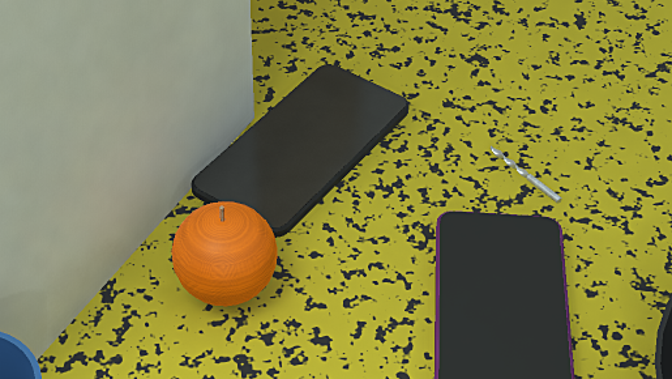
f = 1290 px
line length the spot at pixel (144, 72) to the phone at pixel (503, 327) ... 24.3cm.
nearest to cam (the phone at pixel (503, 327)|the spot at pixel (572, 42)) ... The phone at pixel (503, 327).
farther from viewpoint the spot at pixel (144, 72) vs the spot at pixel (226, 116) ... The spot at pixel (226, 116).
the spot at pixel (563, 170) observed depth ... 82.1cm.
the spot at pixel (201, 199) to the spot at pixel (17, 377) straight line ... 20.3cm.
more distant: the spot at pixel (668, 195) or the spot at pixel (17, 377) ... The spot at pixel (668, 195).
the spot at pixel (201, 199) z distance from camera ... 79.4cm.
